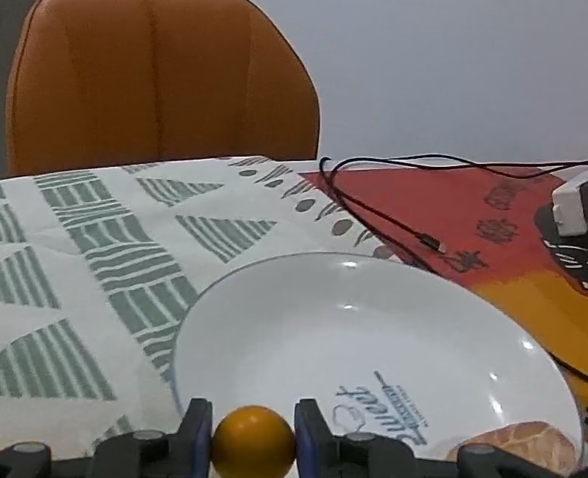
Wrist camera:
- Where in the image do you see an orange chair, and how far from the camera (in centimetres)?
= (x=160, y=80), 72 centimetres
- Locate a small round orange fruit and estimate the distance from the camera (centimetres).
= (x=253, y=454), 12 centimetres
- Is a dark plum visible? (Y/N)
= N.
